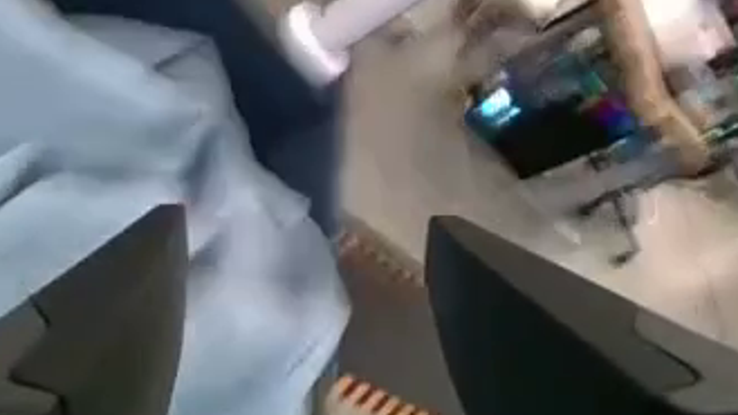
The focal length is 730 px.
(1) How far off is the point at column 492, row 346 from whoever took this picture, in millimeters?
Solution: 91 mm
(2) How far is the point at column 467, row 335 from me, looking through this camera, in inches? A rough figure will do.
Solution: 4 in
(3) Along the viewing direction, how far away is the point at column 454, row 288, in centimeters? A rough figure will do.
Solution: 10 cm
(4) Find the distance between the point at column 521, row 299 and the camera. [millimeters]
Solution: 84 mm
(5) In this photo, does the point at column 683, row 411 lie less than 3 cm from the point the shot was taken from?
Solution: no
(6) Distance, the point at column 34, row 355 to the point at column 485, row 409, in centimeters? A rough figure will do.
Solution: 6 cm
